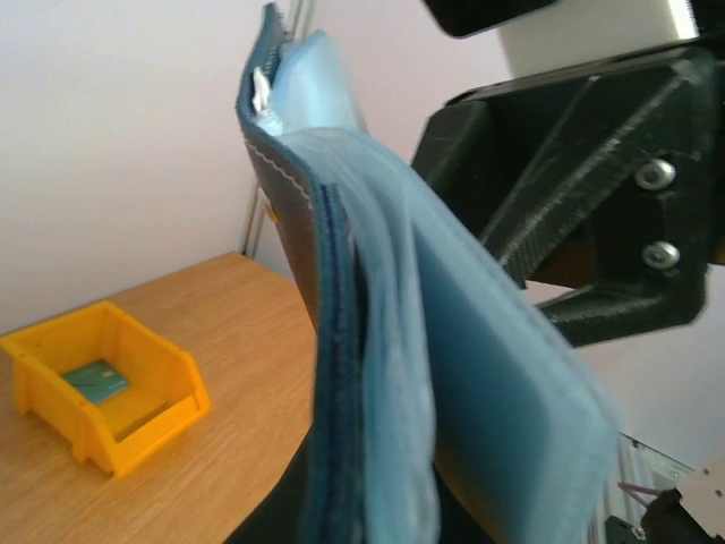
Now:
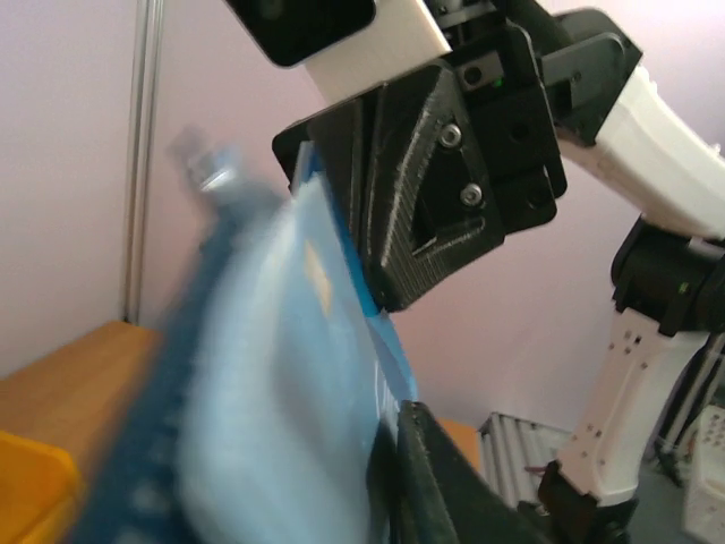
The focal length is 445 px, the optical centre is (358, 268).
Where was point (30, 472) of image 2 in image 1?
[161, 365]
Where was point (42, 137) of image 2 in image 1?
[205, 70]
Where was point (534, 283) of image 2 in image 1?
hidden
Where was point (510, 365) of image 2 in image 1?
[622, 374]
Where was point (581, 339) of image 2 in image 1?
[718, 363]
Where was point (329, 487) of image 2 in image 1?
moved
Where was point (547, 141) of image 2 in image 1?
moved
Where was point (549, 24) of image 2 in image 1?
out of view
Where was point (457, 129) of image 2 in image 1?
moved
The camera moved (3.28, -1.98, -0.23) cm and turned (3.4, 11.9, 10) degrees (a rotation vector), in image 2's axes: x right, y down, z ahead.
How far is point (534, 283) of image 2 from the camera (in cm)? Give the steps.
In image 1: hidden, so can't triangulate
Depth by eye ≈ 73.4 cm
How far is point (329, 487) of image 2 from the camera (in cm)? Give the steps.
In image 1: it moved, so can't triangulate
Depth by eye ≈ 6.4 cm
